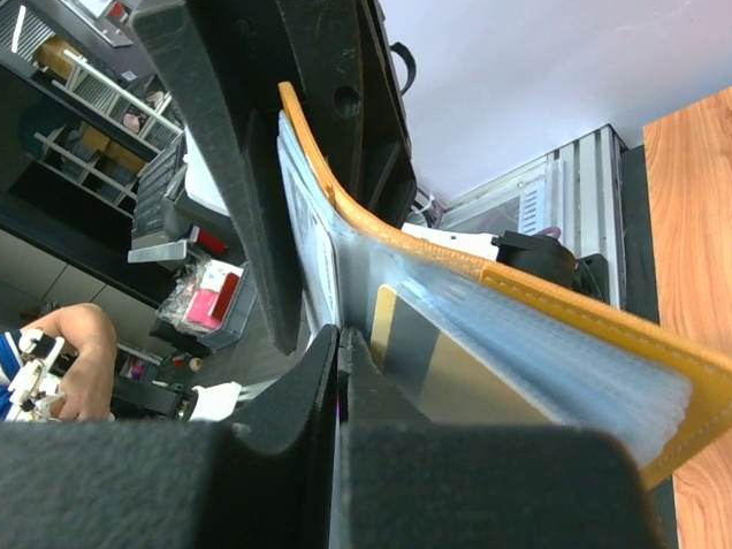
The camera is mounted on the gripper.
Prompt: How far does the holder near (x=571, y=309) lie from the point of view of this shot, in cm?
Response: It's 10.0cm away.

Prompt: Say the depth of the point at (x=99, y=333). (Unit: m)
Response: Looks like 0.954m.

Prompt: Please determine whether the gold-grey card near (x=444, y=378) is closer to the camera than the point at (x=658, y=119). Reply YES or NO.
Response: YES

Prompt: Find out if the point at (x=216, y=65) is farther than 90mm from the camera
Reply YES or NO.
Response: YES

